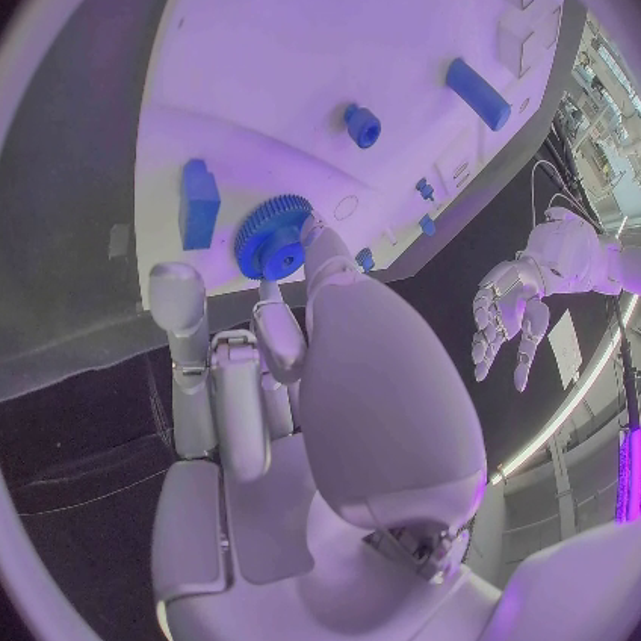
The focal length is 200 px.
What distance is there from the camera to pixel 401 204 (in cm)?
20.5

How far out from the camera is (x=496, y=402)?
2.516 feet

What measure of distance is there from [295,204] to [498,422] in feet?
4.005

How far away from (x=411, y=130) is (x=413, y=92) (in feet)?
0.091

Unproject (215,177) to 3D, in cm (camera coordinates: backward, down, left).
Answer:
(-8.0, -5.4, 5.1)

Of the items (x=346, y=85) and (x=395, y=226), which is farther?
(x=395, y=226)

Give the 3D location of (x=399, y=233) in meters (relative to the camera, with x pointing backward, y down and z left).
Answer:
(-0.276, -0.103, -0.117)

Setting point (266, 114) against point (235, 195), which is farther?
point (235, 195)

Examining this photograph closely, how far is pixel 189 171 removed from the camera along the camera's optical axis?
0.065 meters

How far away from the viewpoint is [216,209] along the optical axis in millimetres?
68

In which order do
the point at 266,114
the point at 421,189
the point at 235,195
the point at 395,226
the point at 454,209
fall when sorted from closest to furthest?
the point at 266,114 → the point at 235,195 → the point at 421,189 → the point at 395,226 → the point at 454,209

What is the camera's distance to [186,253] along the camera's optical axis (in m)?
0.106

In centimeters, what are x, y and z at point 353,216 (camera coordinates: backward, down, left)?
(-17.6, -7.6, -3.0)

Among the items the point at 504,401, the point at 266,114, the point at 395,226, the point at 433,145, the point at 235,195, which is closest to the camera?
the point at 266,114

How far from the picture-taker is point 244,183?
9.3 centimetres

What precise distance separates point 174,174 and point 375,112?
0.327 ft

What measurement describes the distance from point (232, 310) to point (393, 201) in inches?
7.46

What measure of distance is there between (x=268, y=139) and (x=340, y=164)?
0.043 meters

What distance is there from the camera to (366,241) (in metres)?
0.236

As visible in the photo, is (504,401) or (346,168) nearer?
(346,168)

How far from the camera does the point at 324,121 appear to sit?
0.245ft

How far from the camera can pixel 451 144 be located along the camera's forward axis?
14.4 cm

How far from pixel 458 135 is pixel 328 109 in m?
0.161
